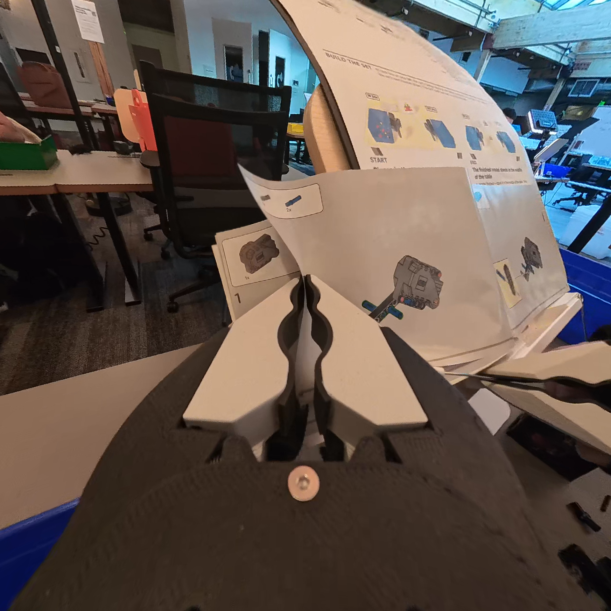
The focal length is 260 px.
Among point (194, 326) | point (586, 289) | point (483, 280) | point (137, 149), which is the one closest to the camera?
point (483, 280)

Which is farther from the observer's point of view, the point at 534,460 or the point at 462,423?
the point at 534,460

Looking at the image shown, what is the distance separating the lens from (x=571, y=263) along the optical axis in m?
0.61

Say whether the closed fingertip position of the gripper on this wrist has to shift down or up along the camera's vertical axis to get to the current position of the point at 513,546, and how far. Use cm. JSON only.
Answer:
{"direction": "down", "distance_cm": 5.5}

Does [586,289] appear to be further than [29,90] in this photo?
No

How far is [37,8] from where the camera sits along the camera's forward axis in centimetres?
186.3

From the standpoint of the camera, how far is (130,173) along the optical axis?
1.24 m

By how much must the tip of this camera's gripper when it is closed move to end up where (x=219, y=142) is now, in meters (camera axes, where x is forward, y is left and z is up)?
(0.775, 0.312, 0.574)

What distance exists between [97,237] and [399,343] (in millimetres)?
2662

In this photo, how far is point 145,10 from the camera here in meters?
4.75

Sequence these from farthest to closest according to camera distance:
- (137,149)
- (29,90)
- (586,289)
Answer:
1. (29,90)
2. (137,149)
3. (586,289)

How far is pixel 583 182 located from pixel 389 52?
625.9 centimetres

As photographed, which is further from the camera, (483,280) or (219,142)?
(219,142)

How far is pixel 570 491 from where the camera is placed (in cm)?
28.5

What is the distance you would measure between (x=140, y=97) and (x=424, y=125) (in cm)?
158.0

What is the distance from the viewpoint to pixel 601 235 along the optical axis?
2800mm

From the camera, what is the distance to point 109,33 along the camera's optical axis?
455.9 cm

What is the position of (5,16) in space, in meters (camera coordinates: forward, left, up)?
(3.603, 4.220, 4.064)

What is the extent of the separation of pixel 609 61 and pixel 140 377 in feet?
27.03

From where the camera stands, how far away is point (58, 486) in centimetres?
23.8

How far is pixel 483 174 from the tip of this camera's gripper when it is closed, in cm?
21.9

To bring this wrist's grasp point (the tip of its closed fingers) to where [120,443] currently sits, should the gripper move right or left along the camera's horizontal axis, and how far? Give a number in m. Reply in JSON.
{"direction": "left", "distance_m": 0.043}

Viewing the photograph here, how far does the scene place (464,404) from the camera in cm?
6.8

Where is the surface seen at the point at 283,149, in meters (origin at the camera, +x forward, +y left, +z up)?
(1.007, 0.087, 0.614)

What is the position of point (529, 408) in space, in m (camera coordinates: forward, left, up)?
(0.154, -0.134, -0.062)

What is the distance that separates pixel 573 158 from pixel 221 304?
591.2 cm

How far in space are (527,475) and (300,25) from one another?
0.47m
